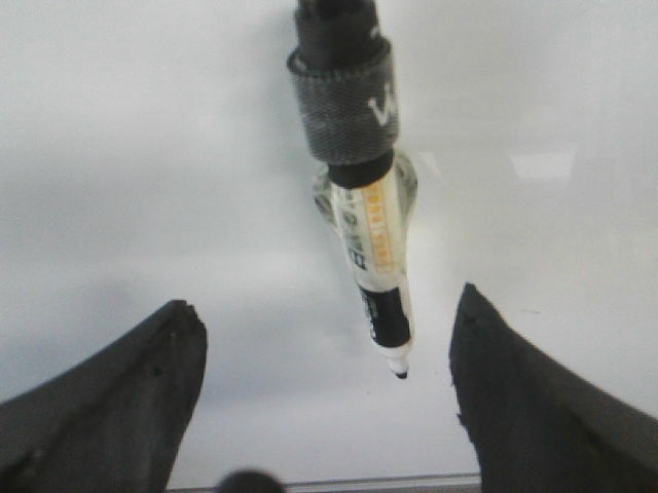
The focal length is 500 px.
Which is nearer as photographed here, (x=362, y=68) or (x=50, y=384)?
(x=50, y=384)

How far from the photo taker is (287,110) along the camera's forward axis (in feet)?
0.45

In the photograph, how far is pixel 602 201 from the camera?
0.16 metres

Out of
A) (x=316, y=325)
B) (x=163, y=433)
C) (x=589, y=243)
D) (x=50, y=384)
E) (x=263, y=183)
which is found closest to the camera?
(x=50, y=384)

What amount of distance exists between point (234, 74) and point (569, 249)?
127mm

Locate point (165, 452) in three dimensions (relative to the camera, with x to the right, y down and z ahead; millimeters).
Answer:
(-32, 45, 100)

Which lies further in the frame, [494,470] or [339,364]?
[339,364]

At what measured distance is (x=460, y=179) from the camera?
154 mm

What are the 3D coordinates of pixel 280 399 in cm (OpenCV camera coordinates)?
(-2.3, 8.2, 23.7)

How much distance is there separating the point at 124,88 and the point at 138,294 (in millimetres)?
82

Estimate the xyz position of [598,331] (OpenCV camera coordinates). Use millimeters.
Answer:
(112, 45, 211)

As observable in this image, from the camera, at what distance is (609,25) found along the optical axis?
124mm

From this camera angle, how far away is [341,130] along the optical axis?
0.348 feet

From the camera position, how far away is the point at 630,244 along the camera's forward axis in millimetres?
177

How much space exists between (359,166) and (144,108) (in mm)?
62

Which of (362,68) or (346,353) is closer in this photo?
(362,68)

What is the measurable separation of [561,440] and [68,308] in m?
0.17

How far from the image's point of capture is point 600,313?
0.20 meters

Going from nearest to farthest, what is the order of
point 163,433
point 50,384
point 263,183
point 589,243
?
point 50,384, point 163,433, point 263,183, point 589,243

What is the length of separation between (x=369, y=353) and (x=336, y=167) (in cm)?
12.4

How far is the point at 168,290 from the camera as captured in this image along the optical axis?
0.18 metres

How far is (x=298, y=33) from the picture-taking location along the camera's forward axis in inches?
3.92

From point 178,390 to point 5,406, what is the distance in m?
0.04
